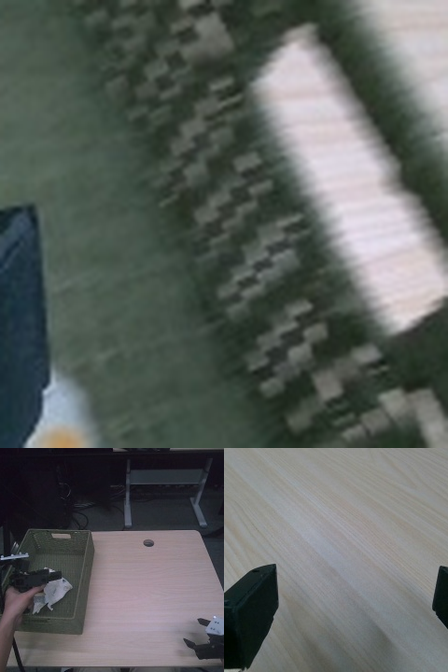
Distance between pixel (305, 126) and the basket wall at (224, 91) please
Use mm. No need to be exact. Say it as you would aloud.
one hundred eighteen millimetres

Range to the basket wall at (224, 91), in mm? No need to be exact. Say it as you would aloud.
two hundred forty-eight millimetres

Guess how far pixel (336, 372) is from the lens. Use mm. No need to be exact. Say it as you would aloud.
two hundred thirty-four millimetres

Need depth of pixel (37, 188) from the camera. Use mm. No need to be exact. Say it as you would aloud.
two hundred seventy-nine millimetres

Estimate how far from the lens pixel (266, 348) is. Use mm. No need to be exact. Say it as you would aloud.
two hundred fifty-nine millimetres

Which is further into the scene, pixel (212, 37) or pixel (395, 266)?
pixel (395, 266)

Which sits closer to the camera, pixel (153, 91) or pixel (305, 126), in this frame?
pixel (153, 91)

